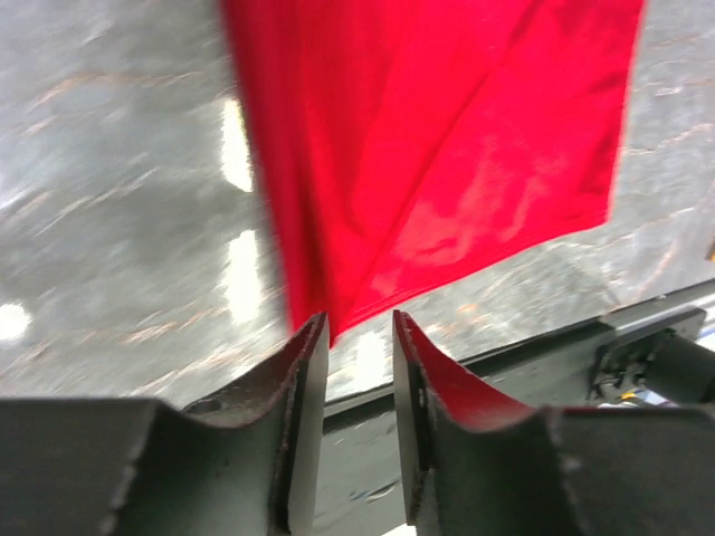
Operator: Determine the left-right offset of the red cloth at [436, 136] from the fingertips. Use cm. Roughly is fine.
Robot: 4 right
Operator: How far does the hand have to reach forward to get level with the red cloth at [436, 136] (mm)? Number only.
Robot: 101
